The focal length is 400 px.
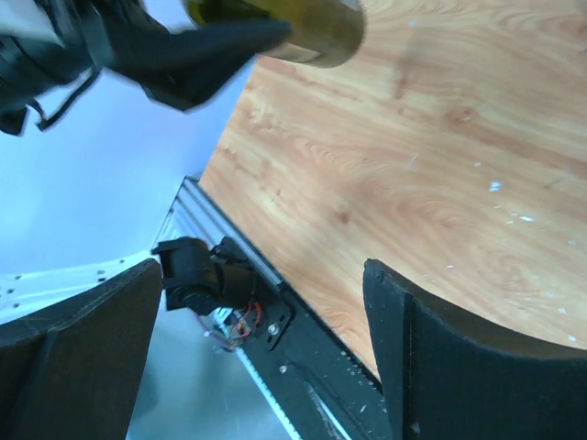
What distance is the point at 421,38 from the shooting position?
46.4cm

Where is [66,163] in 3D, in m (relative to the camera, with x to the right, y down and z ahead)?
(-0.385, -0.096, 0.648)

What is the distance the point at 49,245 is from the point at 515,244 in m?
0.73

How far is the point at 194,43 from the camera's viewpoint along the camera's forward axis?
0.20m

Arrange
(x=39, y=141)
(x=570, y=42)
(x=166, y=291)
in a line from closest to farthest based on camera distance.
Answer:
(x=570, y=42), (x=166, y=291), (x=39, y=141)

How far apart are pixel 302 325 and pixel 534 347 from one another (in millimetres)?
446

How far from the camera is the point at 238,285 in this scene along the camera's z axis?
53.5 centimetres

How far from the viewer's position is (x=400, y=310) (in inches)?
4.17

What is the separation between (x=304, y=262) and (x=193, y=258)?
0.14 m

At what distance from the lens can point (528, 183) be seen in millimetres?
355

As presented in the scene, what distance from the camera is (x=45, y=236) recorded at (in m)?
0.69

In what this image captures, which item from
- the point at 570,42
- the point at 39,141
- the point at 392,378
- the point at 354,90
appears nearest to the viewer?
the point at 392,378

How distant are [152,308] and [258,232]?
46.3 centimetres

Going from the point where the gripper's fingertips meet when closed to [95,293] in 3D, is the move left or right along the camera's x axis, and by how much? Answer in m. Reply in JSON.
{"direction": "left", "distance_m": 0.041}

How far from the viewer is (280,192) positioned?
581 millimetres

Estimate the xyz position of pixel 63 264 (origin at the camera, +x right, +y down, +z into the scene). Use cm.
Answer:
(-44.1, 8.5, 73.4)

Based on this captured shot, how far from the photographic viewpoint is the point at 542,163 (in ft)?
1.15

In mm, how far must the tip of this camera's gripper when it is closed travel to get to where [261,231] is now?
446

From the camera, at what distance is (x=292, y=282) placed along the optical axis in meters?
0.53

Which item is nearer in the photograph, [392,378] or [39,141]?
[392,378]

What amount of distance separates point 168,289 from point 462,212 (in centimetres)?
32.7

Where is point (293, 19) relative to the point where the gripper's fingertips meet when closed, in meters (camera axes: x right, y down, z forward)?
(0.012, -0.167, 0.142)

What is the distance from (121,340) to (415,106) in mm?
421

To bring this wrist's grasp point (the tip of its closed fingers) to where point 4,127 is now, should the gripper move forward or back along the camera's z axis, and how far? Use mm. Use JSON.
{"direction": "forward", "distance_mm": 105}

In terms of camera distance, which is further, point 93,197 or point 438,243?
point 93,197

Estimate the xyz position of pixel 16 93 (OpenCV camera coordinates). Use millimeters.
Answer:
(-163, -75, 224)

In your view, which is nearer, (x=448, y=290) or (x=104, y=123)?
(x=448, y=290)
